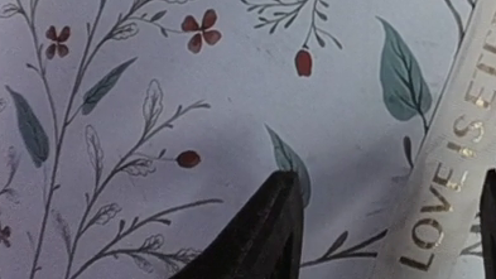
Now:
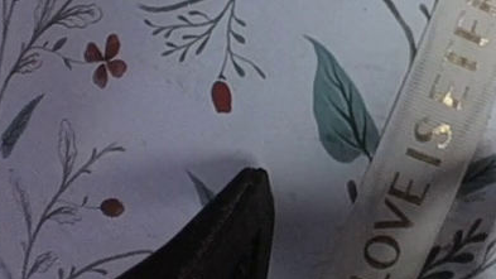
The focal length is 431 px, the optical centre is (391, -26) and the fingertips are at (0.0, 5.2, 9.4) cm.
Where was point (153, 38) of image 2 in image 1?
[247, 13]
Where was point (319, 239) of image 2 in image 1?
[377, 188]
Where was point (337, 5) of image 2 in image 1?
out of view
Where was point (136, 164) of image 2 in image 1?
[219, 119]
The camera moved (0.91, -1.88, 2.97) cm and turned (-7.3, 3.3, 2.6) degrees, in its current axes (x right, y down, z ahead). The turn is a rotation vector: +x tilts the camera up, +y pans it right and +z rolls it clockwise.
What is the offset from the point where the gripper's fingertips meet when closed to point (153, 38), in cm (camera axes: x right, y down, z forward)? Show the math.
Match in image 1: (247, 13)
Lens distortion: large, but it mostly cancels out here
With the camera's turn undone = (247, 13) rotated by (7.3, -3.3, -2.6) degrees = (220, -35)
Disparity in y = -35 - 38 = -73 px
Pixels from centre = -35 - (-26) = -9 px
Depth = (focal length · move down - pixels from centre · move ahead) / disparity = (431 · (-1.88) - (-9) · 2.97) / (-73) = (-810.28 - (-26.73)) / (-73) = -783.55 / (-73) = 10.7 cm
Right of the camera ≈ -6.6 cm
Down from the camera ≈ 1.8 cm
From the fingertips = (right, down, depth) - fingertips = (-6.6, 1.8, 10.7) - (0.0, 5.2, 9.4) = (-6.6, -3.4, 1.3) cm
Is that point where the fingertips would close? no
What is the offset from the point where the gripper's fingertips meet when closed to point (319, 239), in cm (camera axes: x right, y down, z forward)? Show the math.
Match in image 1: (377, 188)
Lens distortion: too large to triangulate
Depth by eye ≈ 9.4 cm
Right of the camera ≈ -1.8 cm
Down from the camera ≈ 6.7 cm
From the fingertips = (right, down, depth) - fingertips = (-1.8, 6.7, 9.4) - (0.0, 5.2, 9.4) = (-1.8, 1.5, 0.0) cm
Is that point where the fingertips would close? maybe
